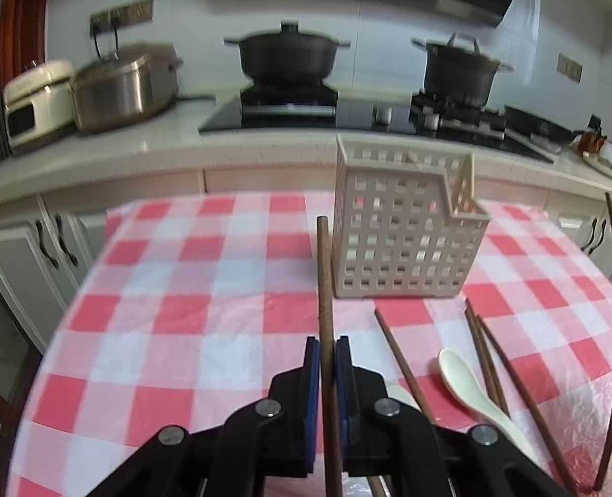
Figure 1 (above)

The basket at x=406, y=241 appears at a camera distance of 27.9 centimeters.
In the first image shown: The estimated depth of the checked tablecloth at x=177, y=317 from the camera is 29.2 centimeters.
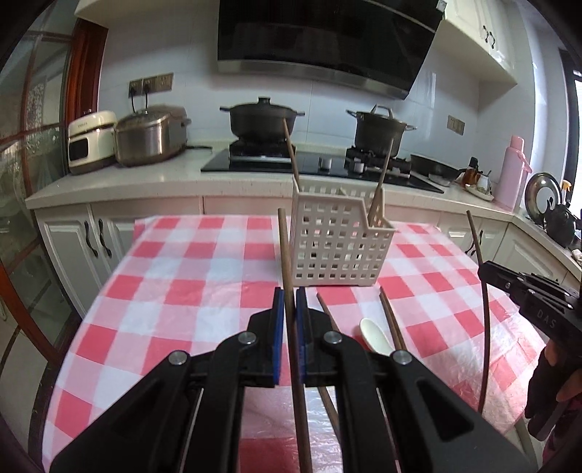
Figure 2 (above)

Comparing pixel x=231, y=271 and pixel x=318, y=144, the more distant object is pixel x=318, y=144.
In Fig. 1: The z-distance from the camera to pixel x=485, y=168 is 50.1 centimeters.
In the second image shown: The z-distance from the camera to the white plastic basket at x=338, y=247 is 30.5 centimeters.
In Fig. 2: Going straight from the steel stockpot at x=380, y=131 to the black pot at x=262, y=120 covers 42.0 centimeters.
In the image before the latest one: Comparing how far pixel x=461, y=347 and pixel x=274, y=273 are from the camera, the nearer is pixel x=461, y=347.
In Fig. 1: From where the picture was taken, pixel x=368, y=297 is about 32.2 centimeters away.
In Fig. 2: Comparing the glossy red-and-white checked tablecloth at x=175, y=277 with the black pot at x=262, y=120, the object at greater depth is the black pot.
